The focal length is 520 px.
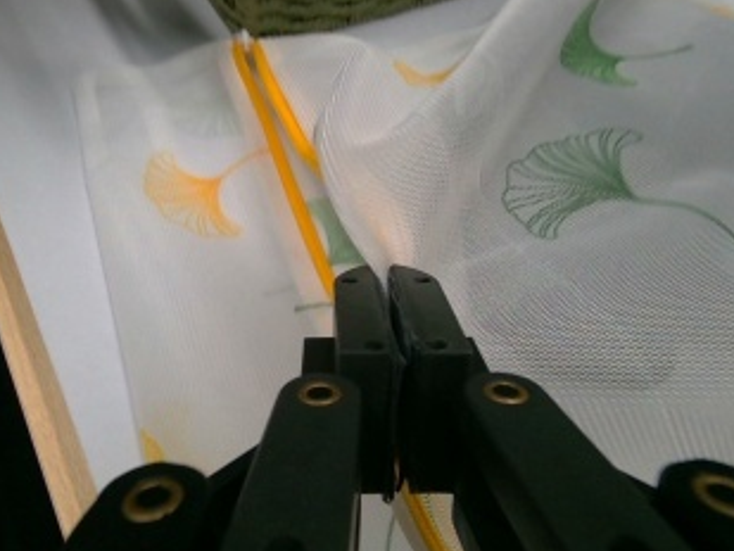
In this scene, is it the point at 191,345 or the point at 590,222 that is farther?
the point at 590,222

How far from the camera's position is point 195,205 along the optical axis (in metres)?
0.212

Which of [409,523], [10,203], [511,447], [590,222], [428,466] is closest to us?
[511,447]

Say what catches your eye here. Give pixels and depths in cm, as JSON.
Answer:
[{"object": "orange zipper", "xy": [295, 176], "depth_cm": 22.3}]

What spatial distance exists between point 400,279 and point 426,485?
4.2cm

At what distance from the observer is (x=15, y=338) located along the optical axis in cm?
17.4

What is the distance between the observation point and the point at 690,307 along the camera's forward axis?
0.734 ft

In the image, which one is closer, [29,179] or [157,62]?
[29,179]

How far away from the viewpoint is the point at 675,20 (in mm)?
333

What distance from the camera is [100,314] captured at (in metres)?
0.181

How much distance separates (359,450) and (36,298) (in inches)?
6.59

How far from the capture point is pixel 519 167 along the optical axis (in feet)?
0.826

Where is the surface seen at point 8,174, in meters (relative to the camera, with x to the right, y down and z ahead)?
(-0.149, -0.042, 0.205)

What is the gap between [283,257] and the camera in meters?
0.205

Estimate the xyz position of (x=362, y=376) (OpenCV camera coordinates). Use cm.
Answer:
(-0.1, 1.6, 8.0)

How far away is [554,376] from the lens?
0.642 feet

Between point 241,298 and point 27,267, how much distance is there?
81 millimetres

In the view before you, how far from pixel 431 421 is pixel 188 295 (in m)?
0.135
